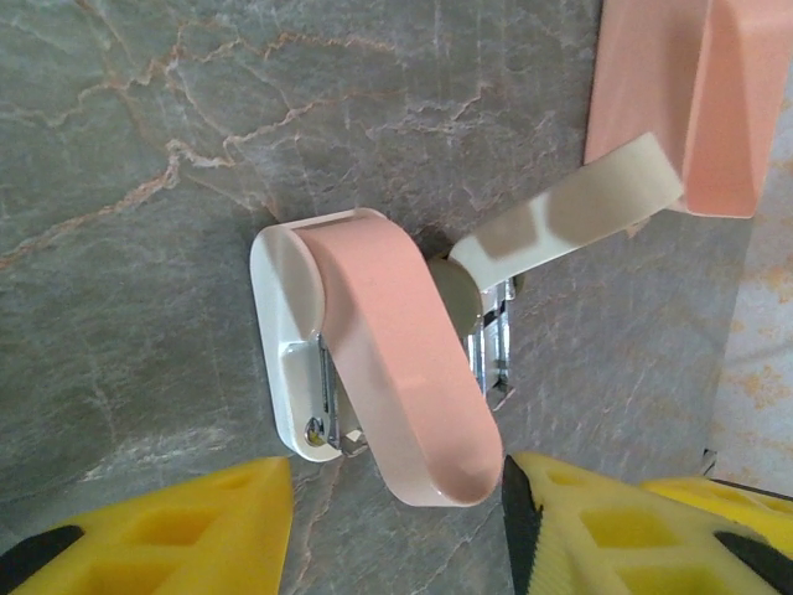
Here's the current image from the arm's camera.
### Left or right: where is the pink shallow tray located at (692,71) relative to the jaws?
right

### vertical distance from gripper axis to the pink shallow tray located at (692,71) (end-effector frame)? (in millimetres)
up: 70 millimetres

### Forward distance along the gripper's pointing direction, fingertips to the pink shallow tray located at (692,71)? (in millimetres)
136 millimetres

